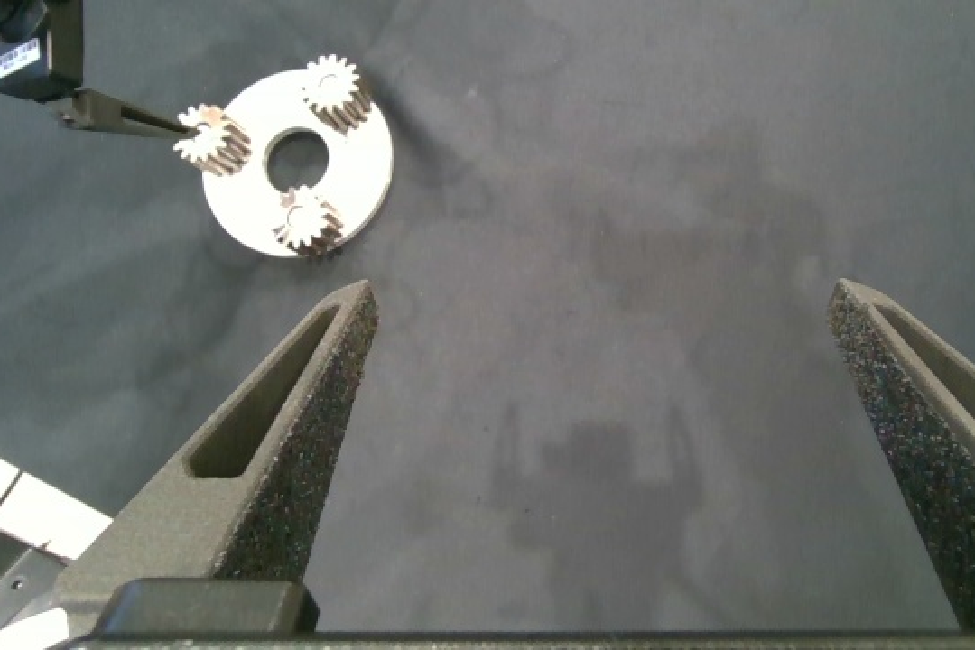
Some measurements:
The physical width of the silver planetary gear at [309, 232] comes out to 45 millimeters.
Looking through the camera, the silver planetary gear at [309, 232] is about 390 millimeters away.
